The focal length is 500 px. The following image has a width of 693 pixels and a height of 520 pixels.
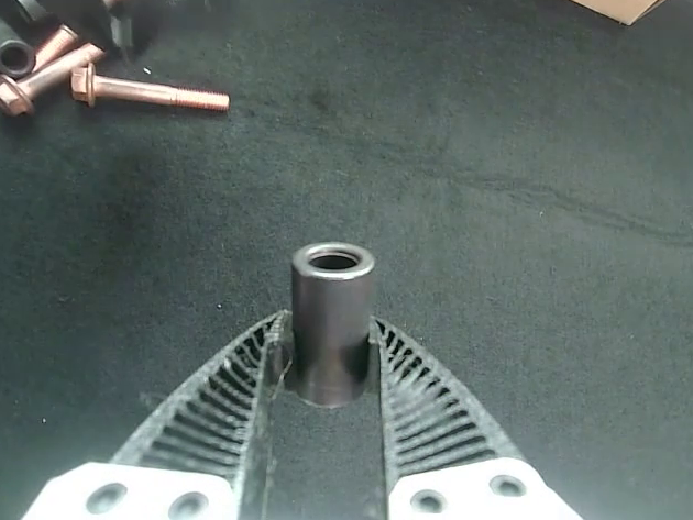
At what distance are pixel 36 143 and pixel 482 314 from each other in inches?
9.77

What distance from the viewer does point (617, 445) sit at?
0.924 feet

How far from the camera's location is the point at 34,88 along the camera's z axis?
0.793ft

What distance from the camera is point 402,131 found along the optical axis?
1.004 ft

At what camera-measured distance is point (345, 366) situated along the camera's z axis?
130 millimetres

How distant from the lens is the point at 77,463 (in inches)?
8.28

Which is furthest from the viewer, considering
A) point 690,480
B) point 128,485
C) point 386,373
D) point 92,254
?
point 690,480

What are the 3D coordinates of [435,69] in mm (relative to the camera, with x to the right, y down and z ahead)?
(58, -125, 329)

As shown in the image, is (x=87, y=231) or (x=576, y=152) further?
(x=576, y=152)

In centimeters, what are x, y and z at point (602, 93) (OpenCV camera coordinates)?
(18.7, -12.2, 36.9)

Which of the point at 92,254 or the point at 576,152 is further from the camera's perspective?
the point at 576,152

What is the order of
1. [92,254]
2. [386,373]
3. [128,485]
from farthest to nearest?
[92,254]
[386,373]
[128,485]

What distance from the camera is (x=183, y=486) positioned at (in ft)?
0.248

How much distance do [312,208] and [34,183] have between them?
0.447 ft

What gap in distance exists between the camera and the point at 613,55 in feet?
1.274

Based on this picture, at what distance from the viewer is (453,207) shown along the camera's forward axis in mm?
300

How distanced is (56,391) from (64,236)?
0.071 meters

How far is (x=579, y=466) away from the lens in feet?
0.891

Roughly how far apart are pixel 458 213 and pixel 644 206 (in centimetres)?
14.3

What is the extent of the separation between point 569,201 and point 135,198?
261 millimetres

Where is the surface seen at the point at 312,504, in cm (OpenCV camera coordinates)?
(-1.5, 11.0, 22.9)

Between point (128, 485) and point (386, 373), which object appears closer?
point (128, 485)

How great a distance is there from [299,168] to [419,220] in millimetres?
75
